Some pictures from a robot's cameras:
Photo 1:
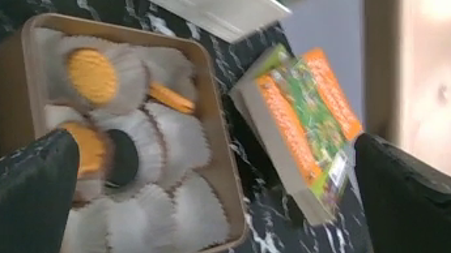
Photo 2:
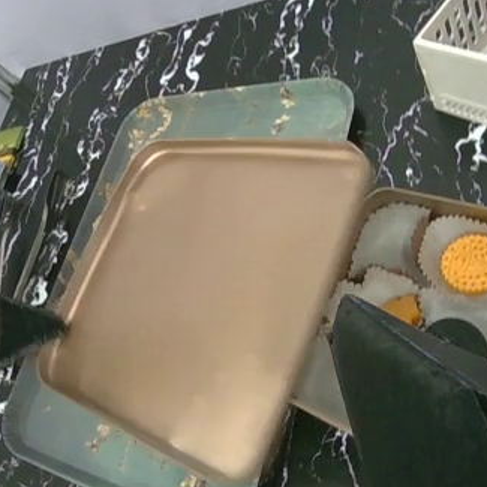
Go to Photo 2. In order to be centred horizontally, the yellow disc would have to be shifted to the left.
